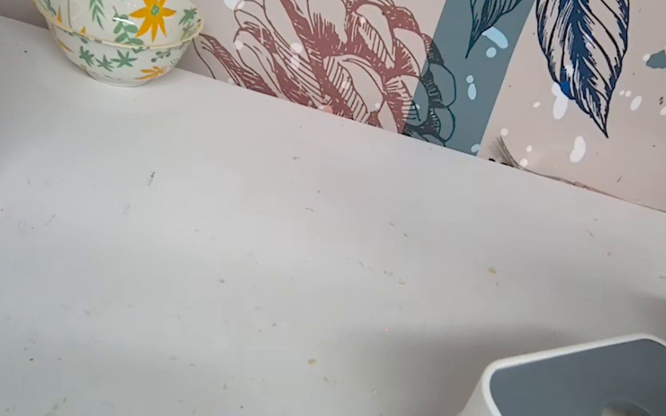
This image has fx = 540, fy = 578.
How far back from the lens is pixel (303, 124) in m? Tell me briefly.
I'd say 0.496 metres.
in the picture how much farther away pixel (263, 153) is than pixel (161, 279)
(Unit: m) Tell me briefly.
Roughly 0.116 metres farther from the camera.
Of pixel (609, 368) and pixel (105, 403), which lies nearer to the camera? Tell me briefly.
That's pixel (609, 368).
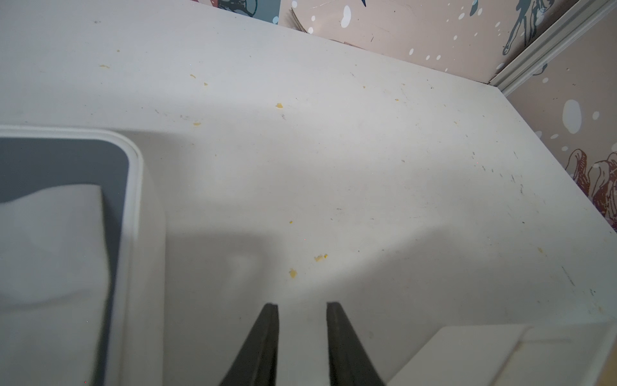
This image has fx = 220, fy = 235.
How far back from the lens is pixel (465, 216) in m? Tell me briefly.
I'd say 0.248 metres.
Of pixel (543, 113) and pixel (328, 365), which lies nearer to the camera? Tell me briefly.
That's pixel (328, 365).
